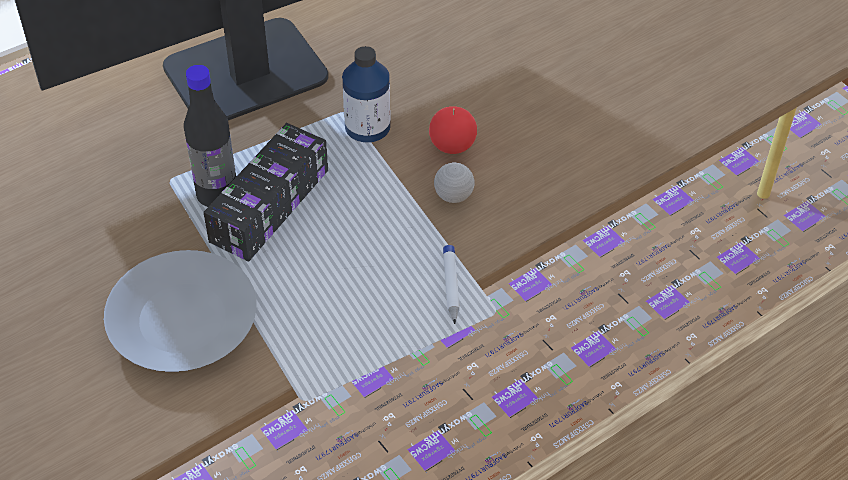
(1) In three-dimensional space, how far apart are the bottle at (207, 138) and the plate at (180, 310) in metres? Leave out the unit.
Solution: 0.23
(2) Depth of the surface at (72, 183) from the viewer in metres? Leave out the unit.
Solution: 1.92
(3) Estimate how far from the lens the plate at (180, 310) is. Report lengths in metres. Leave out the unit.
Solution: 1.77
(4) what is distance of the monitor at (159, 24) to the camera
Report lengths in metres. Leave out the unit.
Solution: 1.92
(5) What's the depth of the box at (266, 191) in this frame in metres? Leave out the unit.
Solution: 1.83
(6) How long would a straight line from the monitor at (159, 24) to the surface at (469, 61) be in metres? Leave out the unit.
Solution: 0.48
(7) How far from the camera would you say the surface at (469, 61) is in metres? Leave out the unit.
Solution: 2.09
(8) Compute the norm of the vector from the surface at (72, 183) to the box at (266, 191). Report lengths in metres. Leave out the unit.
Solution: 0.30
